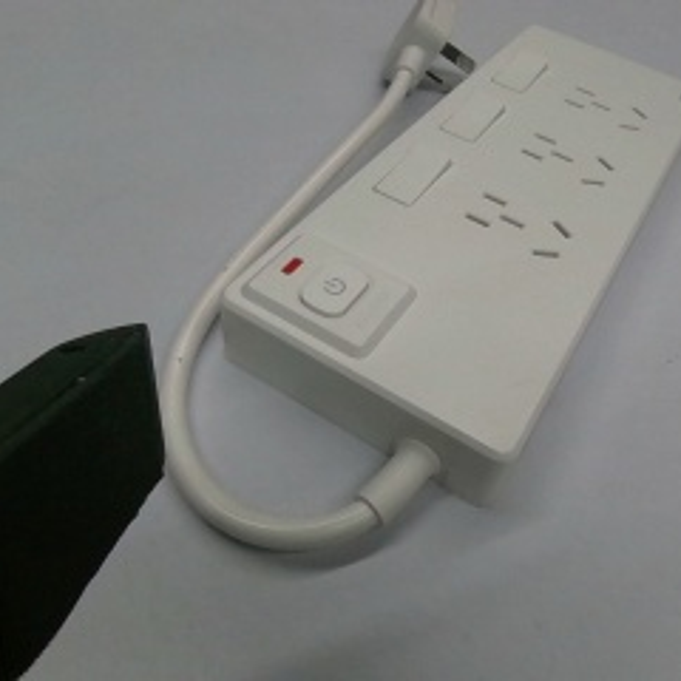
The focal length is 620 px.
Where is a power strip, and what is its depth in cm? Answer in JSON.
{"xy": [407, 313], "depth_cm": 16.3}
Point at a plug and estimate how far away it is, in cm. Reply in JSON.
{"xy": [424, 35], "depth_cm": 25.3}
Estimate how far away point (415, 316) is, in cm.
16.3
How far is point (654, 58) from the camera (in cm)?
32.9
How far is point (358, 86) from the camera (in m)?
0.275
